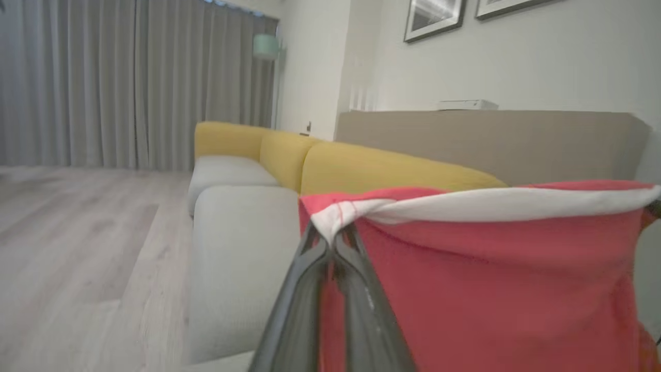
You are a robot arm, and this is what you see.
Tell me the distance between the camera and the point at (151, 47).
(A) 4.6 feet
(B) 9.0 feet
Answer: (B) 9.0 feet
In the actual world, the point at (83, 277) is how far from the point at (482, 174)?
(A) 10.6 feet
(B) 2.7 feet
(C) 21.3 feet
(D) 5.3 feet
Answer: (D) 5.3 feet
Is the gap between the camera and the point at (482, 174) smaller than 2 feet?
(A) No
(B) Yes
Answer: (A) No
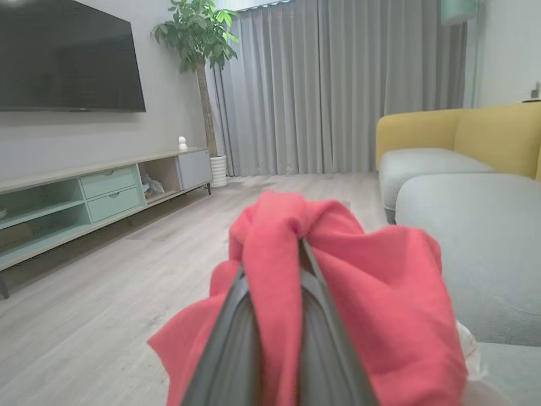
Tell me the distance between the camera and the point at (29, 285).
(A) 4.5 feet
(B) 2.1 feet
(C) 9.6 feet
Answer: (A) 4.5 feet
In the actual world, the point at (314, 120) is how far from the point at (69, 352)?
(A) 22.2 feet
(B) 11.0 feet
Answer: (B) 11.0 feet
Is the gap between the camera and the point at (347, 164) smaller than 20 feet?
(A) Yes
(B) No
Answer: (A) Yes
